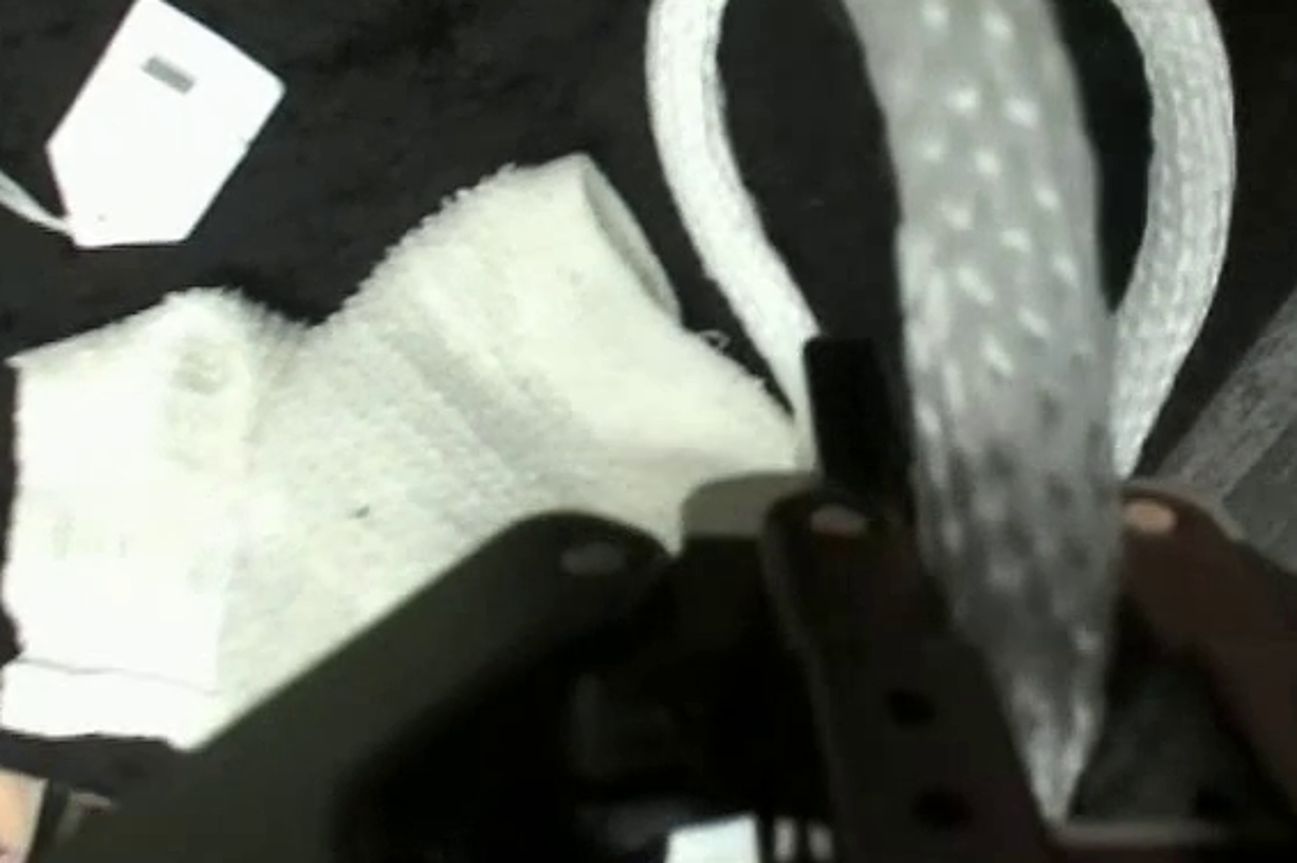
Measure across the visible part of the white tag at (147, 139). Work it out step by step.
True span ≈ 3.3 cm
Endpoints: (78, 94), (219, 185)
Span in the image = √((219 − 78)² + (185 − 94)²) = 168 px
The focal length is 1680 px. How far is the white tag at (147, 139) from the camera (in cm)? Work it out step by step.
Distance from the camera = focal length × true span ÷ span in the image = 1680 × 3.3 ÷ 168 = 33.0 cm
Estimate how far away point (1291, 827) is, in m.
0.092
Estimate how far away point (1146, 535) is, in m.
0.127
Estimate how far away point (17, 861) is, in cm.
85.8
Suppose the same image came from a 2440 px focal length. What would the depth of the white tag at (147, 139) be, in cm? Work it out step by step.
Distance from the camera = focal length × true span ÷ span in the image = 2440 × 3.3 ÷ 168 = 47.9 cm
